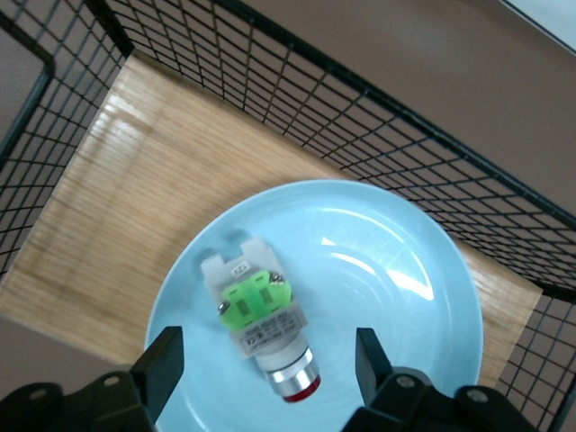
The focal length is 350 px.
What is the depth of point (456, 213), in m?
0.175
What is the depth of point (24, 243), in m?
0.176
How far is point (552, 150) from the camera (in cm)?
40.3
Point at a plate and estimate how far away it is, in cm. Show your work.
Location: (366, 261)
Edges: (155, 305), (479, 305)
Span in the image = 479 - 155 = 324 px
Real span ≈ 17.6 cm
Depth = focal length * real span / span in the image = 350 * 17.6 / 324 = 19.0 cm
